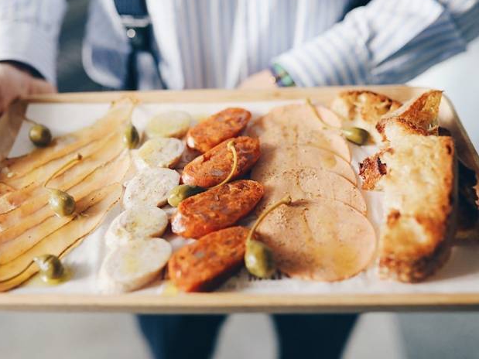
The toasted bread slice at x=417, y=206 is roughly 46 mm across.
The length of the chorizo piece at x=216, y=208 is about 69 mm.
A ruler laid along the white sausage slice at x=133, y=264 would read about 54 mm.
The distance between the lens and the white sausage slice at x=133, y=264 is 492 mm.
